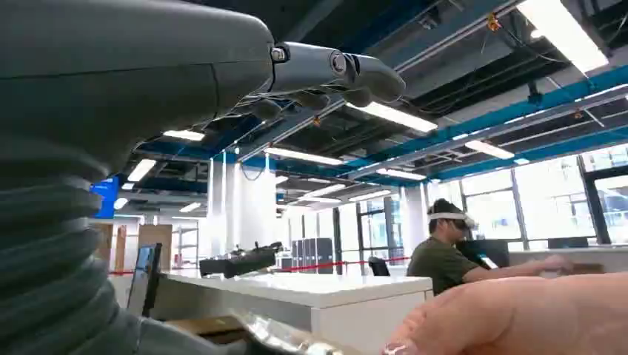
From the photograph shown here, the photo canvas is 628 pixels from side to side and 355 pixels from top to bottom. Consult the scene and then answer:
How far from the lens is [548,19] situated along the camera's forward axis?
2125 millimetres

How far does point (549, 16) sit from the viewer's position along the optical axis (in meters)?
2.098

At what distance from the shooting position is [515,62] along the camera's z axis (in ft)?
9.739

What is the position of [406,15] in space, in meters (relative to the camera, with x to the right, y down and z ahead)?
(0.611, -1.156, 2.214)

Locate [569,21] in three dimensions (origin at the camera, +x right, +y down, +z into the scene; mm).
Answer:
(1701, -1080, 2134)

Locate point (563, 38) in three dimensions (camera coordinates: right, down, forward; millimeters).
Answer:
(1776, -1030, 2281)

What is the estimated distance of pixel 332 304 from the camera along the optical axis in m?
0.367

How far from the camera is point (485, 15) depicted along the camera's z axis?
2.094m

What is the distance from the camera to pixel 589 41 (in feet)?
7.590

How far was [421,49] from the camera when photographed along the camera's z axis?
2486 millimetres

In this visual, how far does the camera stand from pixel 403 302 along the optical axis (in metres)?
0.428

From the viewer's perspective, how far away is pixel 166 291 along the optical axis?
4.339ft
